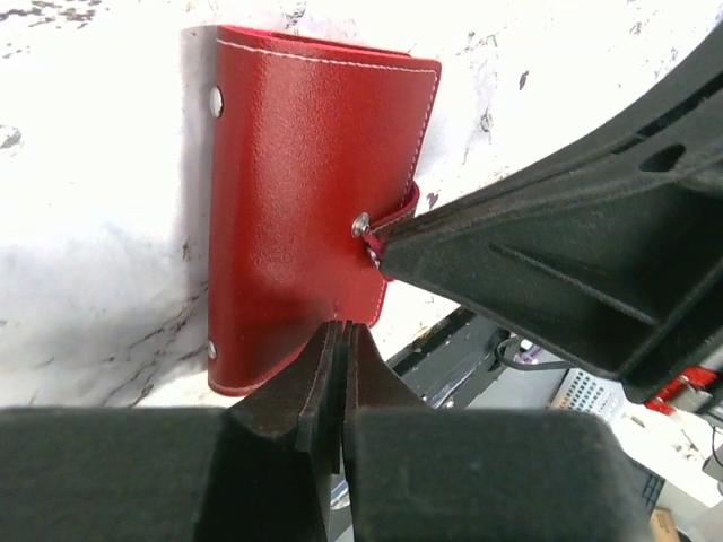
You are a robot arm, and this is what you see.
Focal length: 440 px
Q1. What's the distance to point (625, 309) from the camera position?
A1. 120 millimeters

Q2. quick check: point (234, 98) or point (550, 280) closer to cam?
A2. point (234, 98)

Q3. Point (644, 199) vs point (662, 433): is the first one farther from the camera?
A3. no

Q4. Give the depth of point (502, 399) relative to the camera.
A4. 531 millimeters

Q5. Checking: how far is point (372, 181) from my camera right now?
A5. 136 millimeters

